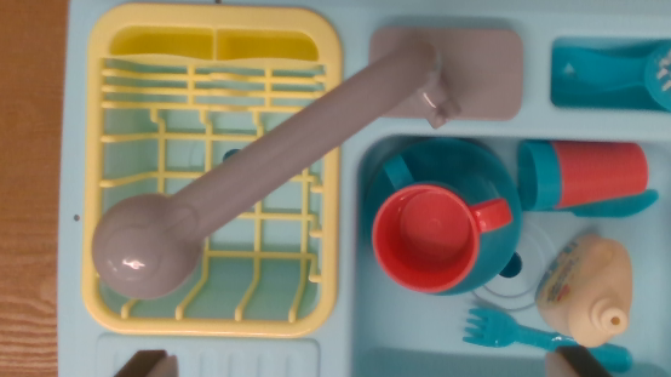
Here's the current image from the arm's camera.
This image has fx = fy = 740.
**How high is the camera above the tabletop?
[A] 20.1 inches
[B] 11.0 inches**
A

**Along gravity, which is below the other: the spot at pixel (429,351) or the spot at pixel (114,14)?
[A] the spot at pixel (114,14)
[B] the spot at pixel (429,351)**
B

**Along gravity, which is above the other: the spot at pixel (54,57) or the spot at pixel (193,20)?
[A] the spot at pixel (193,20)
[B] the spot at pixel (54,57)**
A

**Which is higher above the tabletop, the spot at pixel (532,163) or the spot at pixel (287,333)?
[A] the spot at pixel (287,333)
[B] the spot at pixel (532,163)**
A

